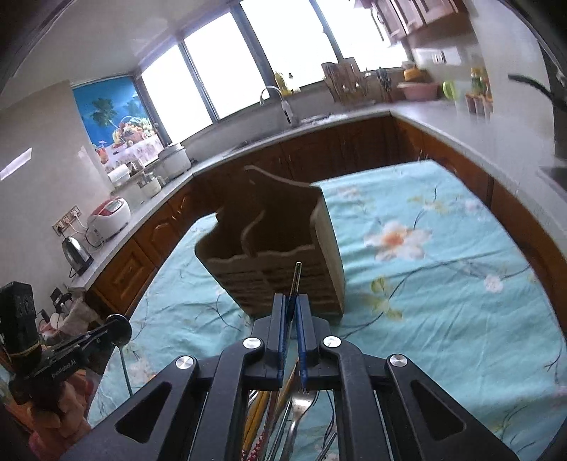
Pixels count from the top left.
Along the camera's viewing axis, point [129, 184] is 142.8 centimetres out.
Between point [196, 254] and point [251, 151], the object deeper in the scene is point [251, 151].
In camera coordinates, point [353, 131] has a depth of 112.3 centimetres.
